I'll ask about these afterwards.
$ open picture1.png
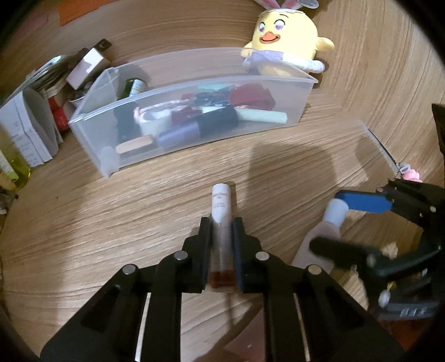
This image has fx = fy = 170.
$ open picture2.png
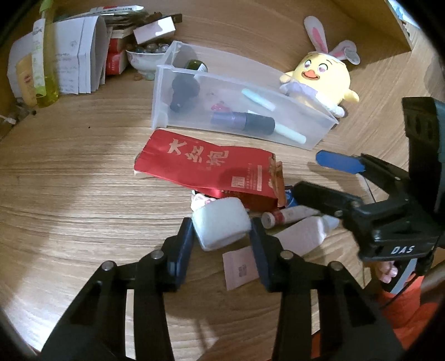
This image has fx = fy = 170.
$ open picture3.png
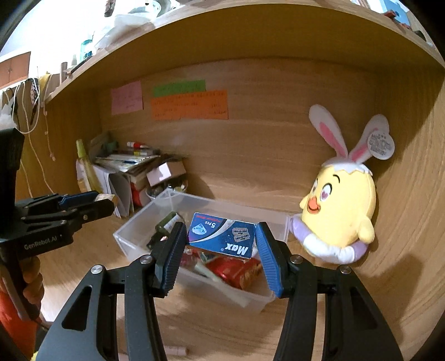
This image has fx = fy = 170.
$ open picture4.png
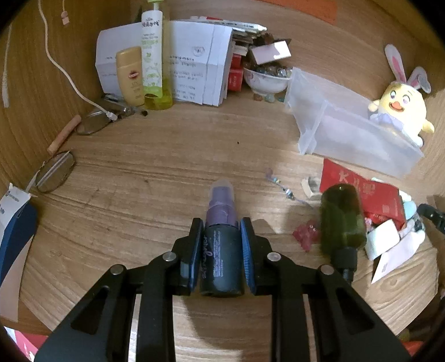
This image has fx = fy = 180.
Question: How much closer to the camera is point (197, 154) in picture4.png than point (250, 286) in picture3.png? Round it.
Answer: 2 in.

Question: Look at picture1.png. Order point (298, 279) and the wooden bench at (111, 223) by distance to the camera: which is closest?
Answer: Point (298, 279).

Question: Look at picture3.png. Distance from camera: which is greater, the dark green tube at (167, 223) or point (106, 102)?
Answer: Point (106, 102).

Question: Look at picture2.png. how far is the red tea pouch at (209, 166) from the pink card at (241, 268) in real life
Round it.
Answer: 3 in.

